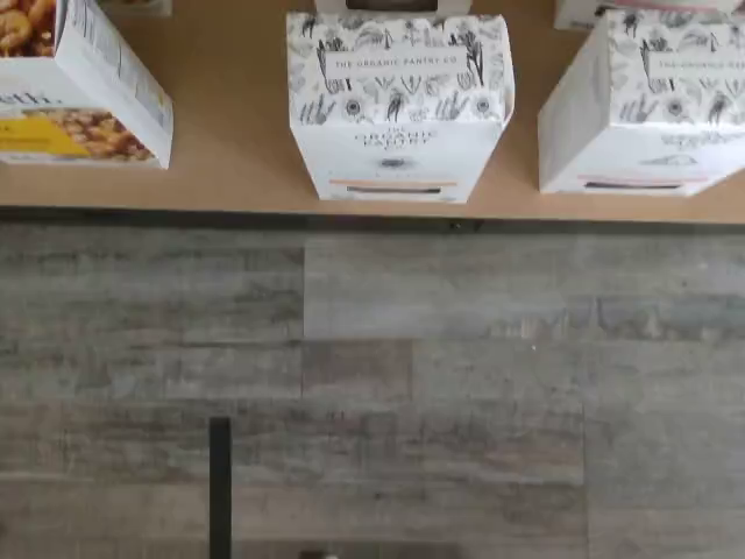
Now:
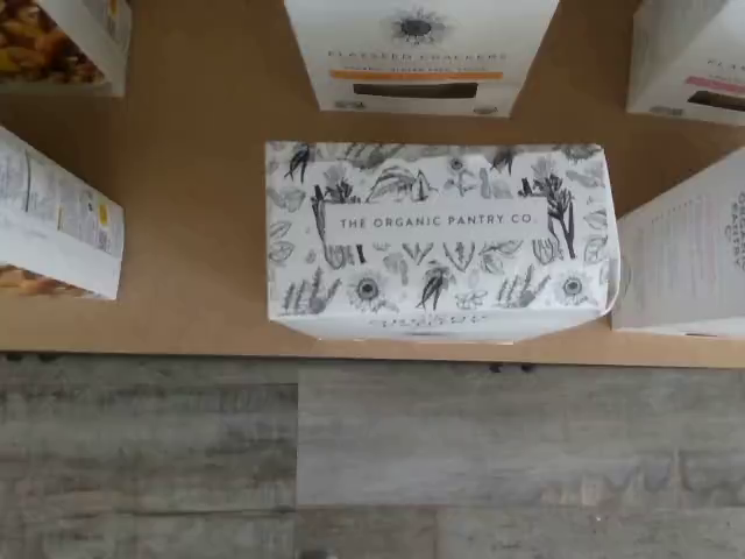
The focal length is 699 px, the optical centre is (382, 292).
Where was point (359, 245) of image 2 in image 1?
[347, 78]
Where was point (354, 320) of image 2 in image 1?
[345, 133]
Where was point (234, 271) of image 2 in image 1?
[256, 149]
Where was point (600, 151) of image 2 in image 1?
[500, 18]
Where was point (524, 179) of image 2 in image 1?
[452, 34]
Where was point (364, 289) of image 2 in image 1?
[351, 107]
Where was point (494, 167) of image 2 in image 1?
[433, 26]
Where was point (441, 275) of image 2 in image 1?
[400, 97]
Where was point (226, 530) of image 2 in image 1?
[249, 357]
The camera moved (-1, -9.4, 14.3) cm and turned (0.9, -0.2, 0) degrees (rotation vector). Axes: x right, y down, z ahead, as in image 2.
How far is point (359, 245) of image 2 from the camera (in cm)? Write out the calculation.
Same point in image 1: (347, 78)
Lens distortion: small
Corrected for the turn = (347, 78) rotated by (-0.9, 0.2, 0) degrees = (350, 90)
Parallax in y = 90 - 245 = -155 px
Pixels from centre = 90 - 292 = -202 px
Depth = (focal length * move down - pixels from centre * move ahead) / parallax = (699 * (-9.4) - (-202) * 14.3) / (-155) = (-6570.6 - (-2888.6)) / (-155) = -3682 / (-155) = 23.8 cm
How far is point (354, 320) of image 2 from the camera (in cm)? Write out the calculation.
Same point in image 1: (345, 133)
Lens distortion: small
Corrected for the turn = (345, 133) rotated by (-0.9, 0.2, 0) degrees = (348, 145)
Parallax in y = 145 - 320 = -175 px
Pixels from centre = 145 - 292 = -147 px
Depth = (focal length * move down - pixels from centre * move ahead) / parallax = (699 * (-9.4) - (-147) * 14.3) / (-175) = (-6570.6 - (-2102.1)) / (-175) = -4468.5 / (-175) = 25.5 cm
